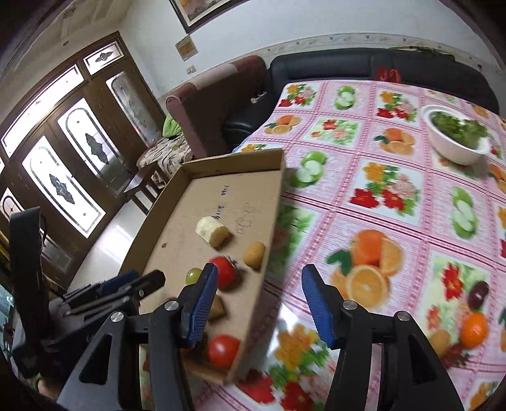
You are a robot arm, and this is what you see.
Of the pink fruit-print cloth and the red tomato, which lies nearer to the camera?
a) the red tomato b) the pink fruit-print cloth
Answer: a)
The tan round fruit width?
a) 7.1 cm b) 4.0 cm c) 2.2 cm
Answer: c)
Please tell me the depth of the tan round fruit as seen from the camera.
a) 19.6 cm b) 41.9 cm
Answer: a)
